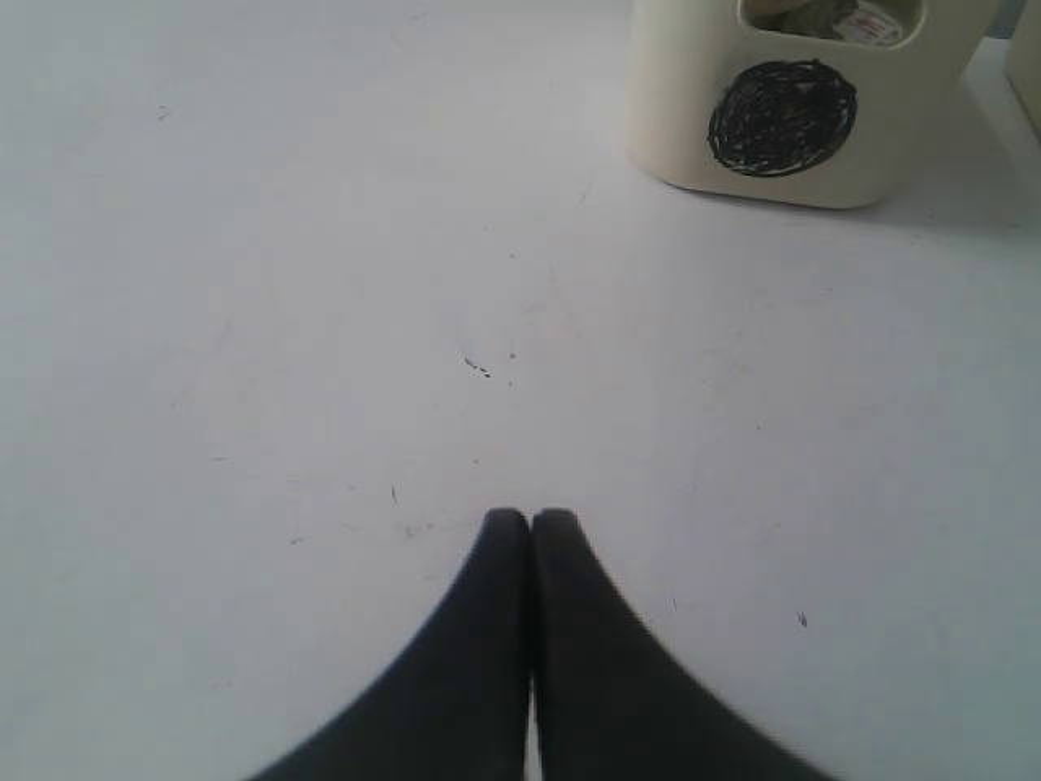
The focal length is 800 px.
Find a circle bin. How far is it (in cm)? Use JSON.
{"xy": [745, 109], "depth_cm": 35.8}
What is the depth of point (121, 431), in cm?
27.0
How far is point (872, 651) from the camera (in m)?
0.24
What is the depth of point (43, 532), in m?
0.24
